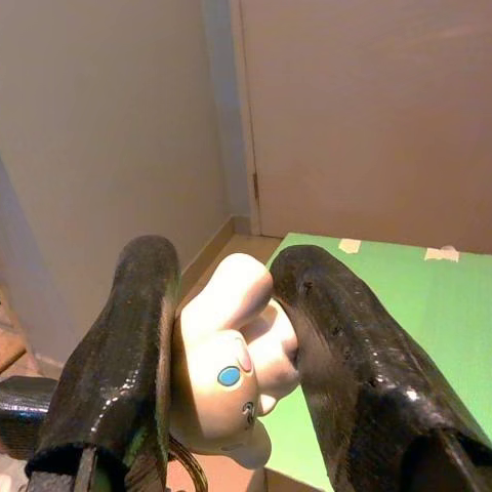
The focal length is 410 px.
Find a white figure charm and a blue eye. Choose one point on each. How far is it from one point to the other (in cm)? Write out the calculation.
White figure charm: at (235, 343), depth ≈ 8.2 cm
Blue eye: at (229, 376), depth ≈ 7.8 cm
Offset across the image ≈ 0.6 cm
Depth offset = 8.2 - 7.8 = 0.4 cm
Distance = √(offset across the image² + depth offset²) = √(0.6² + 0.4²) = 0.7 cm
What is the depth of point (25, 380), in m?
0.145
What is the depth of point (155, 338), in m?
0.063
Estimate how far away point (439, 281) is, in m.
0.601
